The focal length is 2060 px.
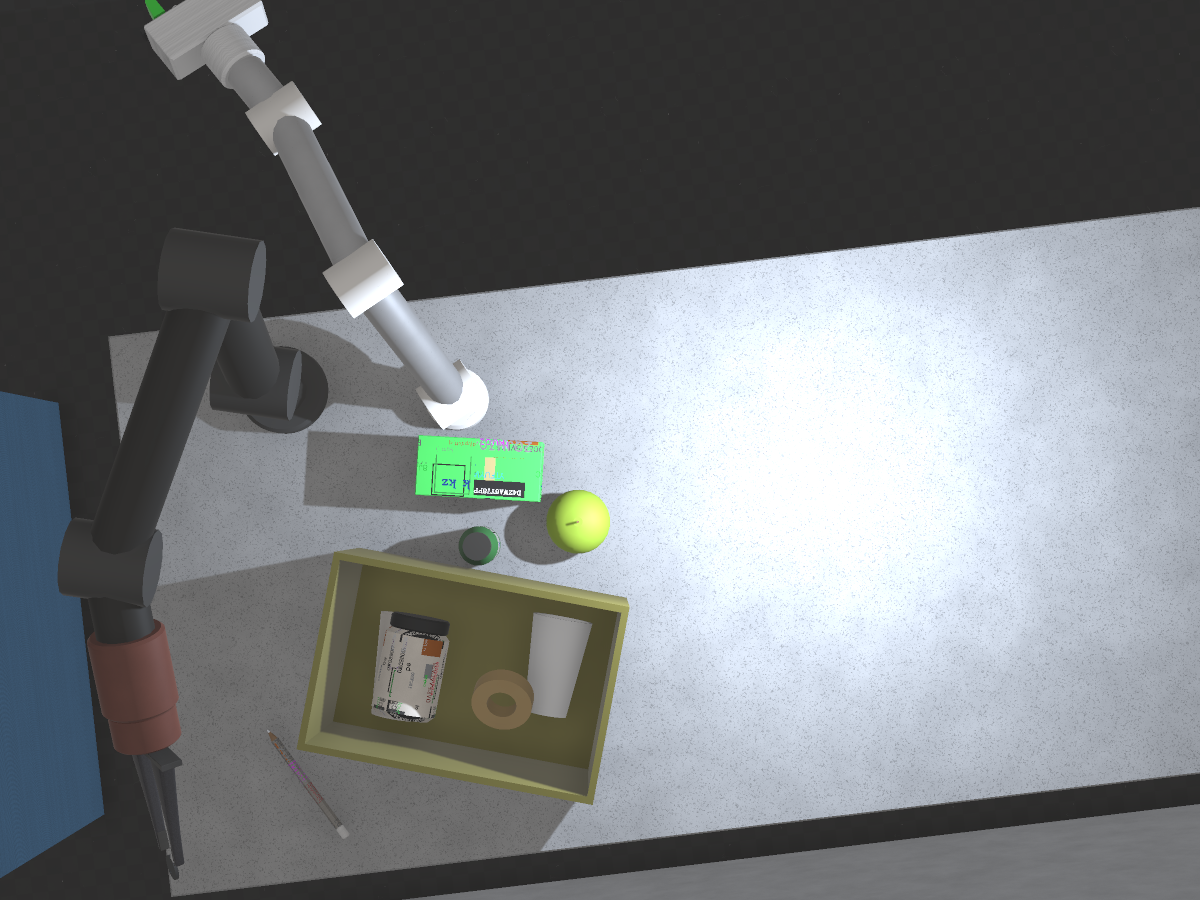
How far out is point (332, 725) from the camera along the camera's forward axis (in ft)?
7.327

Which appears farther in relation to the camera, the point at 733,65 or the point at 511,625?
the point at 733,65

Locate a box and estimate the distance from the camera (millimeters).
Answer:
(479,468), 2202 millimeters

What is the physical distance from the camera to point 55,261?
321.7 centimetres

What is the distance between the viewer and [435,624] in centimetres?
214.7

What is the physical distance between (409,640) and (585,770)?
26.3cm

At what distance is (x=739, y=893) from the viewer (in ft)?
9.570

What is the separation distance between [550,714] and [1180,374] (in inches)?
31.10

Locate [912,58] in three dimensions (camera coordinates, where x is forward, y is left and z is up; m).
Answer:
(3.226, -0.489, 0.613)

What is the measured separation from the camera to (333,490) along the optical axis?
2279 millimetres

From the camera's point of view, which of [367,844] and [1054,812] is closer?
[367,844]

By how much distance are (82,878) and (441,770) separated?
1.352 m

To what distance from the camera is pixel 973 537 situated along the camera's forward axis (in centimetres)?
227.7

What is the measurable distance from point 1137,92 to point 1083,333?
1079 millimetres

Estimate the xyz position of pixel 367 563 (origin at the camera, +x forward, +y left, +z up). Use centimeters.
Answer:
(205.7, 23.2, -11.3)

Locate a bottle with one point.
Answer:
(479,545)

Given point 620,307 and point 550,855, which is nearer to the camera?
point 620,307

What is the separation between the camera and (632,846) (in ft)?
10.467

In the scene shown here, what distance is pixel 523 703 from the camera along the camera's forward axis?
2.195 metres
